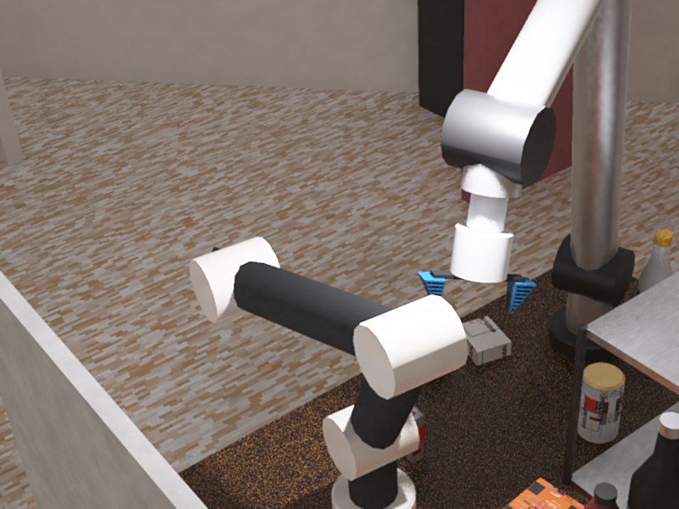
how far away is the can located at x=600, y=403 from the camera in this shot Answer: Looks like 1.57 m.
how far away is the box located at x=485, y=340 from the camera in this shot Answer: Looks like 1.80 m.
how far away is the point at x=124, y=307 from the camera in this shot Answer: Looks like 3.23 m.
